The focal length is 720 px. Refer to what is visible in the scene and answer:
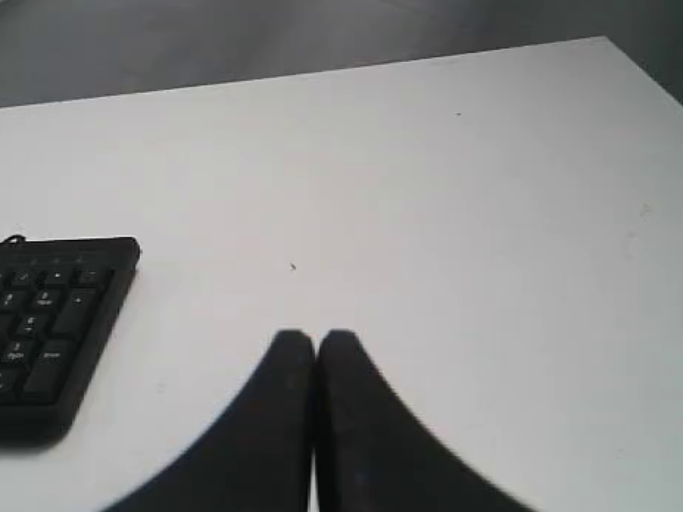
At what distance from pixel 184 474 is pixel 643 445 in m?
0.288

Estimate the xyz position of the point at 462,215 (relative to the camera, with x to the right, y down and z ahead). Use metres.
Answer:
(0.077, -0.026, 0.466)

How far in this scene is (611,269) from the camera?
411mm

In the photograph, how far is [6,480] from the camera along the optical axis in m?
0.323

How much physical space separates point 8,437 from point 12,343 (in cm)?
5.1

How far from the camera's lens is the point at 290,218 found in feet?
1.563

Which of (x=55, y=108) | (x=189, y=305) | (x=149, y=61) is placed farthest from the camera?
(x=149, y=61)

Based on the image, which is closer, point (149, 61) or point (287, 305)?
point (287, 305)

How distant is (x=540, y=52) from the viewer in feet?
2.201

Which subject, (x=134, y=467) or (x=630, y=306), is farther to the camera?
(x=630, y=306)

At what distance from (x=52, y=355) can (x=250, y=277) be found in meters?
0.121

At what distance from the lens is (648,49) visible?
99.1cm

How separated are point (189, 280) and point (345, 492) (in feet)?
1.216

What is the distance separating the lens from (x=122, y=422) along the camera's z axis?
0.345 meters

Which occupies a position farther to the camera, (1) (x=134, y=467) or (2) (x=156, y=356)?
(2) (x=156, y=356)

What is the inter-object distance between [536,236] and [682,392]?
0.430 feet

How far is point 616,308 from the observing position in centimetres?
38.7

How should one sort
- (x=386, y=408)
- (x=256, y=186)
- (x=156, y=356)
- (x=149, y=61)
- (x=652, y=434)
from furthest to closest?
(x=149, y=61)
(x=256, y=186)
(x=156, y=356)
(x=652, y=434)
(x=386, y=408)

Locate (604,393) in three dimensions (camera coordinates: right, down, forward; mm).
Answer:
(119, 62, 341)

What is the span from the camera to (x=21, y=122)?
63.7cm

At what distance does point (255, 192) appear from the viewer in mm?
507

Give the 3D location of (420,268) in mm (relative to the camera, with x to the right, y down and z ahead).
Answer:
(46, 7, 424)

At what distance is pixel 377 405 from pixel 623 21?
3.277 ft
